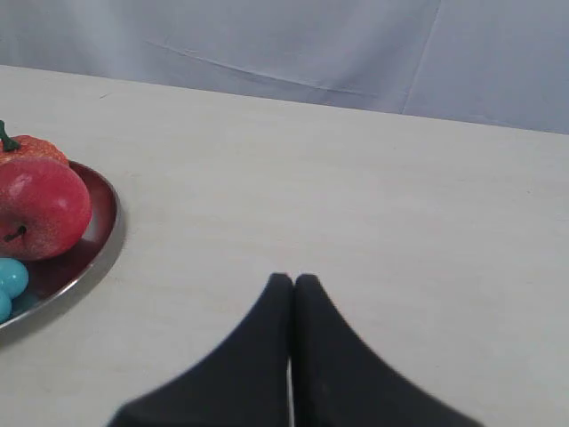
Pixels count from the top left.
Operator: Camera distance of point column 340, row 216?
Robot: 44.3 cm.
Operator: What distance is there between point column 210, row 306 and point column 264, row 381?
Robot: 28.2 cm.
Operator: What's the camera's distance to point column 492, row 234?
Robot: 43.5 cm.
Operator: Judging by depth only, is point column 210, row 306 nearer to the viewer than point column 523, row 86? (Y/N)
Robot: Y.
